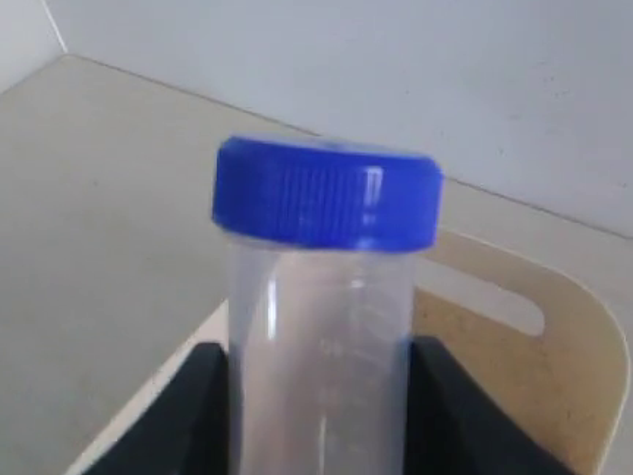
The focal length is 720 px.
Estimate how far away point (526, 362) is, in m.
0.389
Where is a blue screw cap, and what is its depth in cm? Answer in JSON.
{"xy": [326, 195], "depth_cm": 9.5}
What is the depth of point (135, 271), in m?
0.597
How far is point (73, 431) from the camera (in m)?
0.489
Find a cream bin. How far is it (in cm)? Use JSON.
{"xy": [538, 377], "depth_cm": 38.8}
